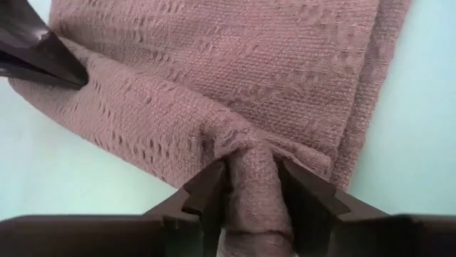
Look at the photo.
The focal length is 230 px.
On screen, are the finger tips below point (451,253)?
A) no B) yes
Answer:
A)
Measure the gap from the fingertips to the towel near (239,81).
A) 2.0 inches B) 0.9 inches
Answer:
A)
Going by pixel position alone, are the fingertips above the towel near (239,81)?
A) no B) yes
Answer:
A)
